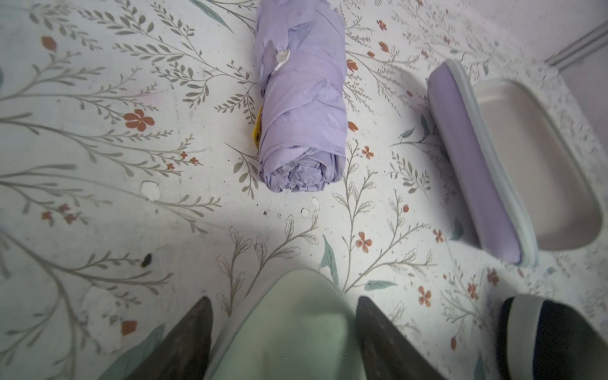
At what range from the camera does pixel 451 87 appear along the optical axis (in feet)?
0.603

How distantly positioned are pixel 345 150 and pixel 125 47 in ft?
0.488

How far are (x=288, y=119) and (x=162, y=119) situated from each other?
0.250 feet

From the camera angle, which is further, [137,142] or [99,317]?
[137,142]

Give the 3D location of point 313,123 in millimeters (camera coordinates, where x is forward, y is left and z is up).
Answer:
(113, -13, 32)

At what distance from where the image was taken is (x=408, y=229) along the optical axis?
166 millimetres

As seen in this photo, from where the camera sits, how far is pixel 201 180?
12.4cm

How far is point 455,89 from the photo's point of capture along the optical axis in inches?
7.11

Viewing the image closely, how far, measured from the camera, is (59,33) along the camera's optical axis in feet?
0.402

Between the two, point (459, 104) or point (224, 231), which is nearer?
point (224, 231)

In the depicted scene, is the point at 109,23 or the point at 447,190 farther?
the point at 447,190

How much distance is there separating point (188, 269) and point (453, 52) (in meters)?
0.403

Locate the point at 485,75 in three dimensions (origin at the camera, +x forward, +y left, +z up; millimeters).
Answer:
(314, -291, 155)

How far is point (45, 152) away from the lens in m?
0.103

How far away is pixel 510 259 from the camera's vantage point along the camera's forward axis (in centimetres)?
15.3

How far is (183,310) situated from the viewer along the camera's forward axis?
0.101m

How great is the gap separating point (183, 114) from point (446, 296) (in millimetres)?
220
